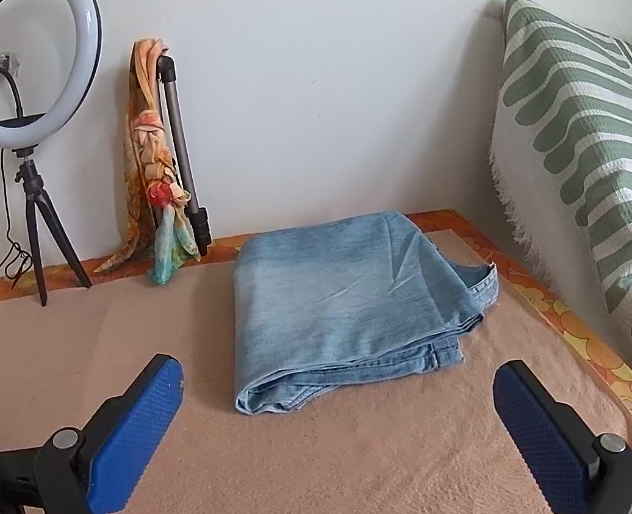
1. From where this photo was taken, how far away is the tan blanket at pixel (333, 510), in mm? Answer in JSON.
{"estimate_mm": 241}
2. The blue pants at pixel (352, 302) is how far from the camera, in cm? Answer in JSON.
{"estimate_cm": 39.4}
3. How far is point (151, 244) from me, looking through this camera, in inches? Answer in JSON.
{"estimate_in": 22.7}
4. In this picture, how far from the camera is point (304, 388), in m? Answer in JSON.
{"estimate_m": 0.335}
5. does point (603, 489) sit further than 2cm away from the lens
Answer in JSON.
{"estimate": true}
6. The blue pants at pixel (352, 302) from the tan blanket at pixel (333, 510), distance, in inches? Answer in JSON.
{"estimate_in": 8.4}
